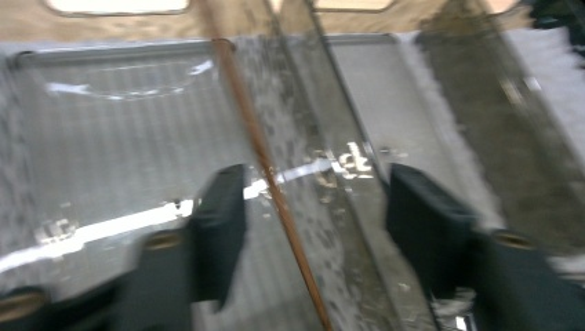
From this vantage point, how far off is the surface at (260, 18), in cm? I'd say 19.5 centimeters.
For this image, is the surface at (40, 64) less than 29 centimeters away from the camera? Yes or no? Yes
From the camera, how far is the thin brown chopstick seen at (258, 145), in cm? It's about 22.9 centimeters away.
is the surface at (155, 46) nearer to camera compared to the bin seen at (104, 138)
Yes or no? No
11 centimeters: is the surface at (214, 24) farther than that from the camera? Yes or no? Yes
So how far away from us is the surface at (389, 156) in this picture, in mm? Looks like 266 millimeters.
